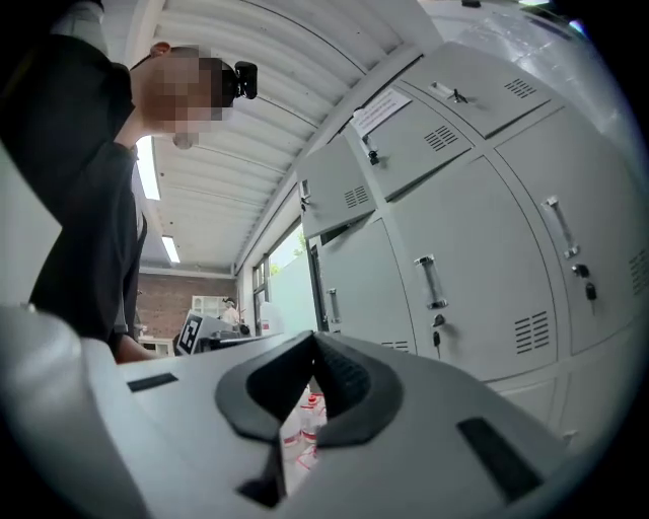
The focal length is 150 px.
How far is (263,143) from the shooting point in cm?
140.8

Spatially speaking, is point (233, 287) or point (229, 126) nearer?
point (229, 126)

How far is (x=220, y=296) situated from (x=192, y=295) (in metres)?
0.793

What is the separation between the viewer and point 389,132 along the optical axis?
368 mm

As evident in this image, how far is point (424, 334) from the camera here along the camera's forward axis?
0.902ft

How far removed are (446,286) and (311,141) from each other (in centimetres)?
180.3

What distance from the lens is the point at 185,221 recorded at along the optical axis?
2.153 meters

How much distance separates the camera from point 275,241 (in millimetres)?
2936

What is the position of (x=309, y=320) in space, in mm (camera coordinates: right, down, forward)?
(-123, 812, 1906)

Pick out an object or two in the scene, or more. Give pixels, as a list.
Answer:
- lockers (477, 252)

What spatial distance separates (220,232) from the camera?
2.725 meters

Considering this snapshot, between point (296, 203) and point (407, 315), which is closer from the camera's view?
point (407, 315)

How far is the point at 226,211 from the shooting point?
7.372 ft

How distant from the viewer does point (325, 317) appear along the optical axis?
157.3 cm

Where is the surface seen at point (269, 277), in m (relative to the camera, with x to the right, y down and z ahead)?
(-1.040, 0.397, 3.101)

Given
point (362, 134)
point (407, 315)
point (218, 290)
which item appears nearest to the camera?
point (407, 315)

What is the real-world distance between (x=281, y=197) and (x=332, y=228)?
1779mm

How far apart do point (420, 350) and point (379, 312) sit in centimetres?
13.1
